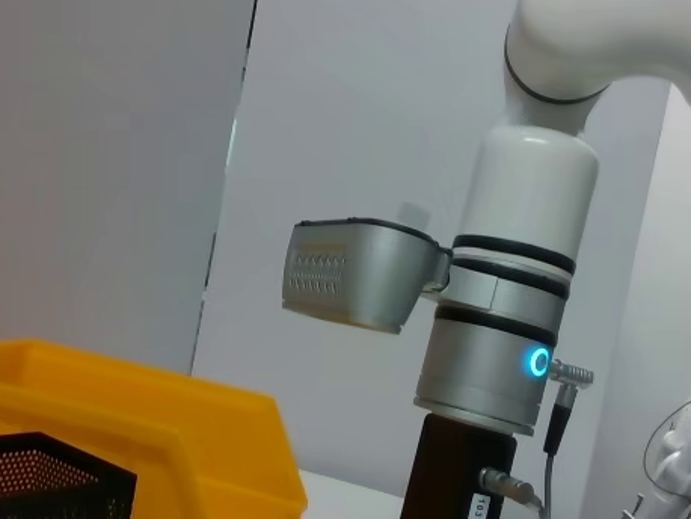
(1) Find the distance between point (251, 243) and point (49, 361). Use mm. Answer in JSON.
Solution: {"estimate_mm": 345}
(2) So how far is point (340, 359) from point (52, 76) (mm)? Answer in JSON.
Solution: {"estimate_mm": 396}
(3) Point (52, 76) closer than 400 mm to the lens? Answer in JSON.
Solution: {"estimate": false}
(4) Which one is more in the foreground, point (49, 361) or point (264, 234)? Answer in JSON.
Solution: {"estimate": "point (49, 361)"}
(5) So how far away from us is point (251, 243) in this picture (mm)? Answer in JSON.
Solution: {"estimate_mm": 928}
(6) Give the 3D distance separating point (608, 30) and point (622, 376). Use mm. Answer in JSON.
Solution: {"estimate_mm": 2265}
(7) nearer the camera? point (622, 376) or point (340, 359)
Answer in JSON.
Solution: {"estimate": "point (340, 359)"}
